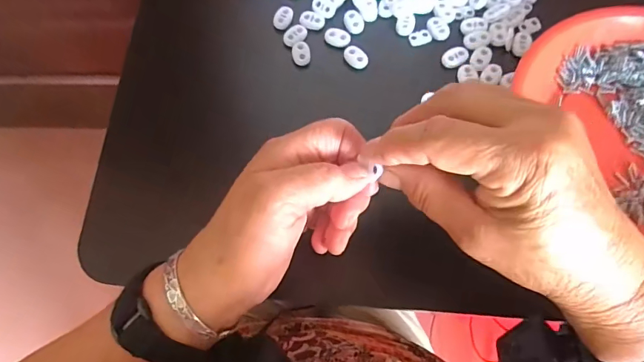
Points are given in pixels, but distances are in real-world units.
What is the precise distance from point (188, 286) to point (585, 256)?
0.601 ft

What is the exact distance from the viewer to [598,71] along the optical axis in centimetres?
34.9

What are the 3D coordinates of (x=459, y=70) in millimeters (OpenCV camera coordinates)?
(113, -91, 355)

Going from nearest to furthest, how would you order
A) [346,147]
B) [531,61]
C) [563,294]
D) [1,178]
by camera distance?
[563,294] < [346,147] < [531,61] < [1,178]

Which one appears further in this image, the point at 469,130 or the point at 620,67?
the point at 620,67

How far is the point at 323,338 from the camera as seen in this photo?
1.095 feet

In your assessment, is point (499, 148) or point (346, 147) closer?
point (499, 148)

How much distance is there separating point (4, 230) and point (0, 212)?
0.064m

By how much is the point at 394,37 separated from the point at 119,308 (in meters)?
0.301

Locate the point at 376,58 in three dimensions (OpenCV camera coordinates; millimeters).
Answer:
(47, -105, 368)

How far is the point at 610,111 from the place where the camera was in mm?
341

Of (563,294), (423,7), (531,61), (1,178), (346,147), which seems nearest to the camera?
(563,294)

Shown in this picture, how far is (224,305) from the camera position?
21.1 centimetres

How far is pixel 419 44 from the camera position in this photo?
1.212ft

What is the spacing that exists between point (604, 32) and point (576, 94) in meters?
0.053

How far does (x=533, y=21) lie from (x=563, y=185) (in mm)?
253

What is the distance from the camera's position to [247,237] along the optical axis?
0.194m

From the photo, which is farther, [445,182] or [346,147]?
[346,147]

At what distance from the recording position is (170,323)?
20.5 centimetres

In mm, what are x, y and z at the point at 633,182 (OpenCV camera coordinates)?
(228, 2, 322)

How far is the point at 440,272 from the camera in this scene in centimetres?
33.7

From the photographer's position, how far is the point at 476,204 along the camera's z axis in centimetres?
19.9

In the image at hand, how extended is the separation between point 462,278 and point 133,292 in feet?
0.771
